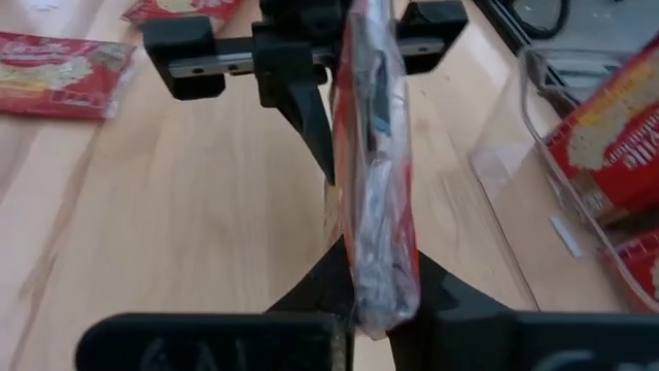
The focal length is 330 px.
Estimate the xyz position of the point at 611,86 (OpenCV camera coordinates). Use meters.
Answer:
(0.245, -0.088, 0.288)

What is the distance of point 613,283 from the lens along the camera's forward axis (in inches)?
10.51

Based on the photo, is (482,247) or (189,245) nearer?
(189,245)

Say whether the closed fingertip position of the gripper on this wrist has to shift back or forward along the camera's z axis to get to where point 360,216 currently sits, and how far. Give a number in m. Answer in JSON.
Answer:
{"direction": "back", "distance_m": 0.041}

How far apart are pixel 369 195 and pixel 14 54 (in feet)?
1.288

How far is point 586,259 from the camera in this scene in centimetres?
28.1

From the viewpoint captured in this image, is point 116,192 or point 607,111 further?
point 607,111

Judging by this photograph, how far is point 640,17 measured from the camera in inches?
110.28

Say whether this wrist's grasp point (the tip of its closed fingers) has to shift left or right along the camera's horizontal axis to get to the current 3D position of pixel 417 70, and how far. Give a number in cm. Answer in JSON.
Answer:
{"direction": "right", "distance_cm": 5.3}

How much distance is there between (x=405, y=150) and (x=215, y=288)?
190 millimetres

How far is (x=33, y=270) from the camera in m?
0.211

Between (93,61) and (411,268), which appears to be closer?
(411,268)

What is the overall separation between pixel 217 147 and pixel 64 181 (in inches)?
4.53

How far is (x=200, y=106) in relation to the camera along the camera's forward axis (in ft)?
1.040

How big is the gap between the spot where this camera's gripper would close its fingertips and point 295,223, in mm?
156

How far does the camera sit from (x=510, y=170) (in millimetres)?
331

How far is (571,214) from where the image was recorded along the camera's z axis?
30.2 centimetres

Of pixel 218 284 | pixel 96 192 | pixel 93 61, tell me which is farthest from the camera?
pixel 93 61

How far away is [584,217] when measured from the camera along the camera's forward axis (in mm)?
291

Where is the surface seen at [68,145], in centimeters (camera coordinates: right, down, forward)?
(-21.4, -3.4, 26.9)

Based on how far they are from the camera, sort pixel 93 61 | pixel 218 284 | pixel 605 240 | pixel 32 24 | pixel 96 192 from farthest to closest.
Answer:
pixel 32 24
pixel 93 61
pixel 605 240
pixel 96 192
pixel 218 284

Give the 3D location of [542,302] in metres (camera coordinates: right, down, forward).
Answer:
(0.161, 0.088, 0.252)

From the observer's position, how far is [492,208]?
299mm

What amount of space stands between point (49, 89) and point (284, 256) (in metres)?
0.250

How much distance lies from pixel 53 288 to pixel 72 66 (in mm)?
207

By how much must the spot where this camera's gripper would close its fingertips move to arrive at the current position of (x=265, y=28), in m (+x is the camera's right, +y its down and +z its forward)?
(-0.047, -0.107, 0.076)

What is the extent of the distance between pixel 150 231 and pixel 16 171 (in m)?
0.116
